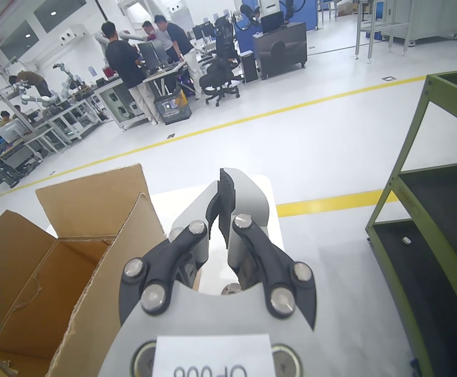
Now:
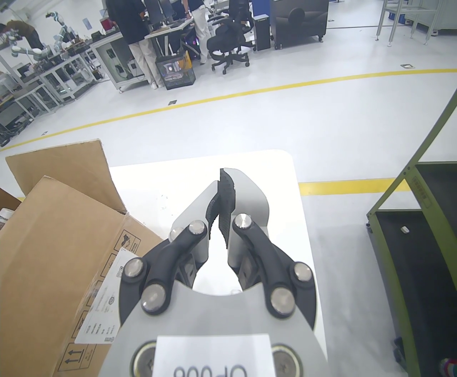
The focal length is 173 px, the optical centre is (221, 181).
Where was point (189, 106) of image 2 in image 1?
[186, 138]
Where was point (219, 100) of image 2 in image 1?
[214, 130]
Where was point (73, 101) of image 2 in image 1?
[79, 141]
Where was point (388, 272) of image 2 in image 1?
[394, 287]
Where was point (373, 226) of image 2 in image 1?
[373, 240]
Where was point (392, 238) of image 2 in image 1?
[393, 249]
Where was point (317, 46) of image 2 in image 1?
[301, 72]
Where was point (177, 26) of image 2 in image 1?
[172, 69]
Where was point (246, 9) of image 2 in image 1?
[232, 48]
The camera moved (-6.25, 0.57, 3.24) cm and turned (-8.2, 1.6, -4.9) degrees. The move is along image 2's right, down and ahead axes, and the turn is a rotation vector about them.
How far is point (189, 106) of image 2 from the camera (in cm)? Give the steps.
Match in image 1: (186, 138)
Lens distortion: small
With the camera's turn undone = (186, 138) rotated by (8.2, -1.6, 4.9) degrees = (184, 107)
Parallax in x = 184 - 189 = -5 px, too small to triangulate
Depth by eye ≈ 224.5 cm
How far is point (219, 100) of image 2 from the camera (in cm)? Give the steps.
Match in image 1: (214, 130)
Lens distortion: small
With the camera's turn undone = (214, 130) rotated by (8.2, -1.6, 4.9) degrees = (214, 101)
Parallax in x = 214 - 219 = -5 px, too small to triangulate
Depth by eye ≈ 214.9 cm
